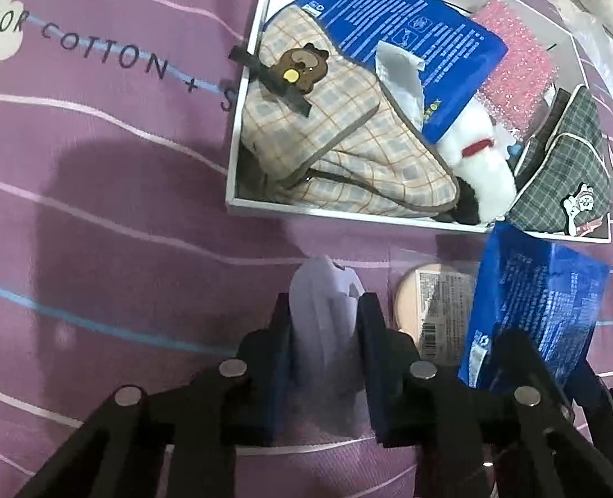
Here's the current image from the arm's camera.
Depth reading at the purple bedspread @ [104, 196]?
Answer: 132 mm
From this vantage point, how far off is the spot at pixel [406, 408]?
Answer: 72 mm
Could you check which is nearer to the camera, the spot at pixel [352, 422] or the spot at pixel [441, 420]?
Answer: the spot at pixel [441, 420]
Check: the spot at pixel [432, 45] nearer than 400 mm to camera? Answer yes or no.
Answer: yes
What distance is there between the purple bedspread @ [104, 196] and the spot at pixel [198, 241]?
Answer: 48 mm
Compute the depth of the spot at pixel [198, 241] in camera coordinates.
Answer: 150 mm
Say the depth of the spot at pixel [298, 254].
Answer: 163 mm
